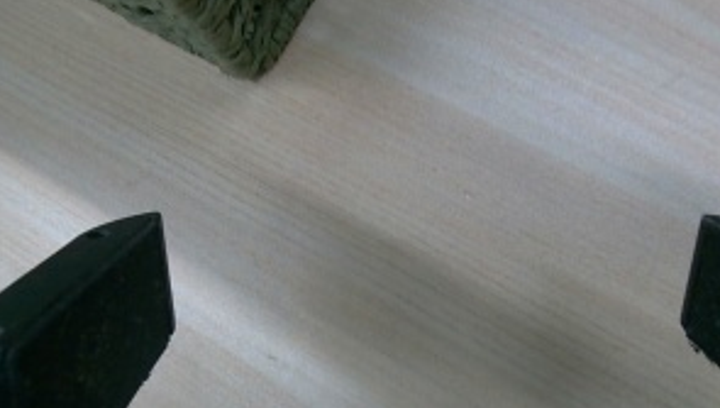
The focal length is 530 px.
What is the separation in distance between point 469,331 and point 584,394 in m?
0.029

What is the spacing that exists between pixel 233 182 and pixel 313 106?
2.9cm

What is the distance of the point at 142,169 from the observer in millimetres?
146

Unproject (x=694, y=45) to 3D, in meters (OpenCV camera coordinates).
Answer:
(0.082, -0.039, 0.126)

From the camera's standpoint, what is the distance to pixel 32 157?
15.3 centimetres

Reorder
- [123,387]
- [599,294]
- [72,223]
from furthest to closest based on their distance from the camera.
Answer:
[72,223] > [599,294] > [123,387]

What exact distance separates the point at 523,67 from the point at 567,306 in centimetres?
6.0

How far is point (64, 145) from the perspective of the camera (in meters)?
0.152

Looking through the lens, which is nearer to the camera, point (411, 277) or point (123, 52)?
point (411, 277)

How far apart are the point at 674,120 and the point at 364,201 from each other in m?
0.078

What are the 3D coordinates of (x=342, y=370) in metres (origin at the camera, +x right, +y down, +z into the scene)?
(-0.004, 0.040, 0.130)

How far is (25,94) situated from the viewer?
0.156 meters

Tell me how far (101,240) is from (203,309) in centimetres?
6.3

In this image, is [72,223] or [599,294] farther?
[72,223]

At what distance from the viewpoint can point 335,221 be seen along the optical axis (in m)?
0.135

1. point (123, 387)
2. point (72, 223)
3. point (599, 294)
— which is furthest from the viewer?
point (72, 223)

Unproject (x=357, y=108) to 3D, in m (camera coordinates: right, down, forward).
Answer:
(-0.001, -0.025, 0.138)

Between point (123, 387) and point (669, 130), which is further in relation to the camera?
point (669, 130)

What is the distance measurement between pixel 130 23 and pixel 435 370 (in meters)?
0.125

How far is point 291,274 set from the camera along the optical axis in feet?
0.444

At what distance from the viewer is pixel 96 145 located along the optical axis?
0.150 metres

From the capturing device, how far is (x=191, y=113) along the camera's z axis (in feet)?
0.480

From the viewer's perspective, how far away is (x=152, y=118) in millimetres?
148
